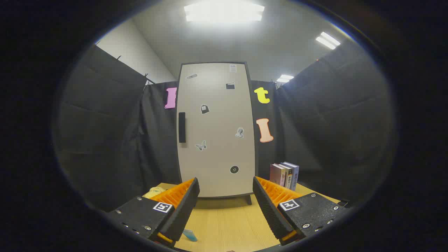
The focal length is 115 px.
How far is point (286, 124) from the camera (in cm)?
117.4
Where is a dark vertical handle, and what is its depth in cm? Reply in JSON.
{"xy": [181, 127], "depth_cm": 47.1}
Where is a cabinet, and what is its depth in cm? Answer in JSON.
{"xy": [217, 133], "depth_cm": 49.2}
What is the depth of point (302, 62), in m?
1.92
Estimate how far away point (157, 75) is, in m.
1.80
